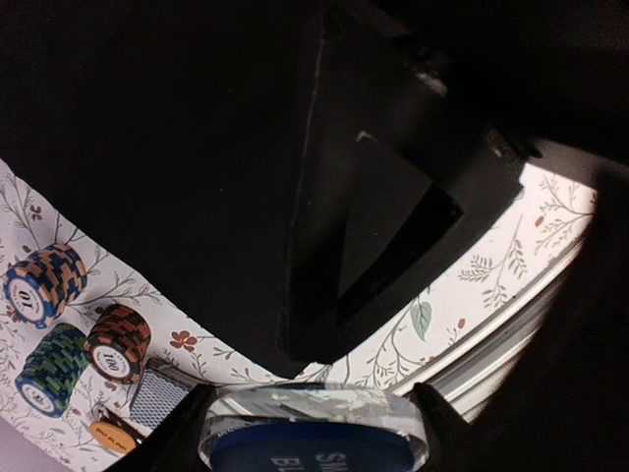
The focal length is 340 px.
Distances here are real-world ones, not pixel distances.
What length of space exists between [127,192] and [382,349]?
187mm

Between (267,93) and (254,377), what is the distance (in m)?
0.183

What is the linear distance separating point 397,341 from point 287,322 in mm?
162

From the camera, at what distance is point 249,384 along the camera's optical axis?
222 mm

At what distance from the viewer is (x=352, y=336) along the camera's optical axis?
8.0cm

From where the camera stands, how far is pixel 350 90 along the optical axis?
57mm

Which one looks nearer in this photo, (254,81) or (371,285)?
(371,285)

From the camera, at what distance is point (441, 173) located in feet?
0.220

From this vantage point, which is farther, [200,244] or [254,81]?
[200,244]

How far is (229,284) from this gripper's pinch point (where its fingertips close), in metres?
0.103

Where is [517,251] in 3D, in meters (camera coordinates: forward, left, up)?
(0.192, -0.135, -0.013)

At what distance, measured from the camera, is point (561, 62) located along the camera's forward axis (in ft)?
0.106

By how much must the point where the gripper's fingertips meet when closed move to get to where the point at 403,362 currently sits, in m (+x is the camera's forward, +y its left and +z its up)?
(0.126, -0.065, -0.041)

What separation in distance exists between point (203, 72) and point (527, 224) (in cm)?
20.9

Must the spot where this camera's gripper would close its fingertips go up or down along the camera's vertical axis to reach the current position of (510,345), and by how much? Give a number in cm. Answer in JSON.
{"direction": "down", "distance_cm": 3.8}

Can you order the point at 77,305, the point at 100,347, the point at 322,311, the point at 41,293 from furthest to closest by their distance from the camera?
1. the point at 77,305
2. the point at 100,347
3. the point at 41,293
4. the point at 322,311

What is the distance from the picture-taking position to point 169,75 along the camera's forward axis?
0.145 meters

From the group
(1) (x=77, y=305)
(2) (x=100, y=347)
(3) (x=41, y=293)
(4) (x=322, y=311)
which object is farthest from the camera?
(1) (x=77, y=305)

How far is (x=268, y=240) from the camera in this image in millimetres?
178

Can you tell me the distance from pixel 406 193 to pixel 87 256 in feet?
0.645

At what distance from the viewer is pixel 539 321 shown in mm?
216

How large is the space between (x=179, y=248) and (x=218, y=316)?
0.147 ft

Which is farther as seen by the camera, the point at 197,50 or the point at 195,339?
the point at 195,339

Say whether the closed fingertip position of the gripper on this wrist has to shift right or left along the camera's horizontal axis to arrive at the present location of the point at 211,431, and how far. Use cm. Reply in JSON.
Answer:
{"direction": "left", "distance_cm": 2.3}

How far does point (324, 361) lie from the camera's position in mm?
81

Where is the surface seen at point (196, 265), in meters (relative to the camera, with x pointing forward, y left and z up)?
(0.180, 0.065, -0.019)

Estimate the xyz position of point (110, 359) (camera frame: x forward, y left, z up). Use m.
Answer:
(0.171, 0.124, -0.078)
